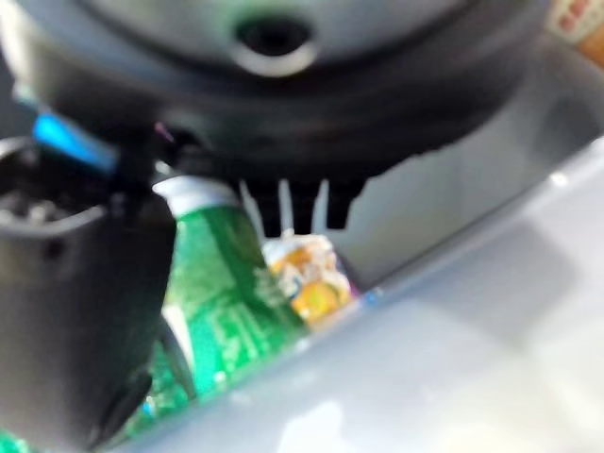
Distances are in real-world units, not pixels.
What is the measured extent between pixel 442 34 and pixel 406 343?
0.06m

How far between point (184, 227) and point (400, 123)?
5.9 centimetres

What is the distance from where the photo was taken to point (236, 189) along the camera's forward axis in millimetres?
93

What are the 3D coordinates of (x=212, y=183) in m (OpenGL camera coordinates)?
(-0.026, 0.016, -0.084)

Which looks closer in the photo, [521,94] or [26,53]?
[26,53]

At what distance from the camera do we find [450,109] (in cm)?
5.0

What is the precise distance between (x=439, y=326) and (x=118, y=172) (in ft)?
0.26

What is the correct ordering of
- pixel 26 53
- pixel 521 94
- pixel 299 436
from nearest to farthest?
pixel 26 53 < pixel 299 436 < pixel 521 94

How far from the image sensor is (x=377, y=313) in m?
0.08

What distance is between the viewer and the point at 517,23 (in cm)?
4.1

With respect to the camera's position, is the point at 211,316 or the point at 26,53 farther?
the point at 211,316

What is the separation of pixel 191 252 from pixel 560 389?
88mm

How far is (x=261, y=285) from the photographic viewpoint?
7.5 cm

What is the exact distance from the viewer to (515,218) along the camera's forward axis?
11.5cm

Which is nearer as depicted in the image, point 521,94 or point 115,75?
point 115,75

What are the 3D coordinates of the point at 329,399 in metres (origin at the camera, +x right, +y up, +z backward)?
(0.007, -0.039, -0.068)

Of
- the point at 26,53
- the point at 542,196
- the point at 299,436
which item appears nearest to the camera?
the point at 26,53

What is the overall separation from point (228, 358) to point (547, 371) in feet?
0.23

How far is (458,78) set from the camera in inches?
1.79

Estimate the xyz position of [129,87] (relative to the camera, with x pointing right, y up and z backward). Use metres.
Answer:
(-0.026, 0.022, -0.043)

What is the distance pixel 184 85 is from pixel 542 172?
29.3cm

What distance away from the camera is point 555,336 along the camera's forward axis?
2.56 inches

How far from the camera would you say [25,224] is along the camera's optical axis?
0.145 feet
